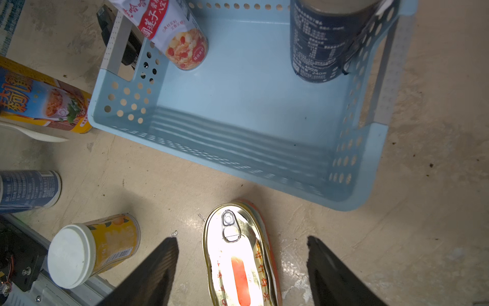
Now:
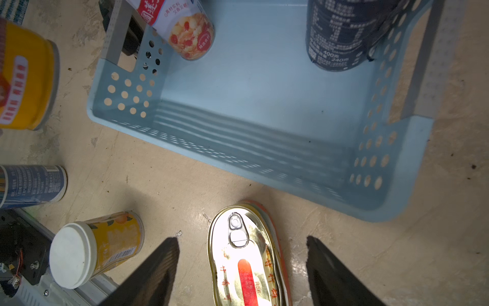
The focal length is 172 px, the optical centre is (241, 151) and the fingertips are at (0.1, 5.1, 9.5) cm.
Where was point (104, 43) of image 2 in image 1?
[105, 55]
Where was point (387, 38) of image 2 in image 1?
[358, 55]
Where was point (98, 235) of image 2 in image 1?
[97, 236]
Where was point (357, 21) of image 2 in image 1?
[330, 44]
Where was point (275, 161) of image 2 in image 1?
[264, 162]
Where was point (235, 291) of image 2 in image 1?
[228, 283]
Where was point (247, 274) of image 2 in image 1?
[239, 266]
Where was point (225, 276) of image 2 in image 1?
[219, 269]
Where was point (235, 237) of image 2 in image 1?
[228, 233]
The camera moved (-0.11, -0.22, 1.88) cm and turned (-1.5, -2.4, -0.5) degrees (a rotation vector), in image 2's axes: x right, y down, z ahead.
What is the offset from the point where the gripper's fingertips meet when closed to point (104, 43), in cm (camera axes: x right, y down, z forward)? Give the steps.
In image 1: (105, 55)
Lens distortion: small
Corrected for the turn = (105, 55) rotated by (1.5, 2.4, 0.5) degrees = (115, 51)
Shift in x = 115 - 104 = 11 px
Pixels from centre = 115 - 241 = -126 px
Depth = (focal length × move right - pixels from centre × move ahead) / shift = (172 × (-0.11) - (-126) × 1.88) / 11 = (-18.92 - (-236.88)) / 11 = 217.96 / 11 = 19.8 cm
Right of the camera ≈ -15.8 cm
Down from the camera ≈ -11.6 cm
Offset = (right, down, depth) - fingertips = (-15.8, -11.6, 19.8) - (0.1, 5.1, 9.5) = (-15.9, -16.7, 10.3) cm
Would closing now pinch that exact spot? no
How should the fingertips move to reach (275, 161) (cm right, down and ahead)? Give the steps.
In image 1: (264, 162)
Lens distortion: small
Corrected for the turn = (264, 162) rotated by (1.5, 2.4, 0.5) degrees = (271, 158)
Shift in x = 271 - 275 = -4 px, too small to triangulate
Depth ≈ 20.6 cm
Right of the camera = (x - centre x) × depth / focal length = (275 - 241) × 20.6 / 172 = 4.1 cm
Down from the camera = (y - centre y) × depth / focal length = (161 - 151) × 20.6 / 172 = 1.2 cm
Offset = (right, down, depth) - fingertips = (4.1, 1.2, 20.6) - (0.1, 5.1, 9.5) = (4.0, -3.9, 11.1) cm
Would closing now pinch that exact spot? no
